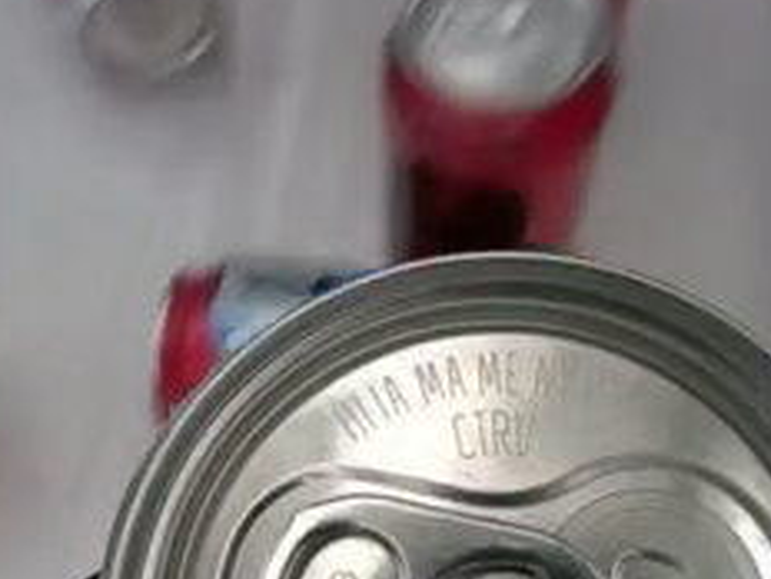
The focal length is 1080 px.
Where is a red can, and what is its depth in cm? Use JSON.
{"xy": [503, 81], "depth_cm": 27.4}
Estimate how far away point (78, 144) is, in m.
0.422
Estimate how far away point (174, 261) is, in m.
0.400
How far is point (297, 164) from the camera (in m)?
0.413
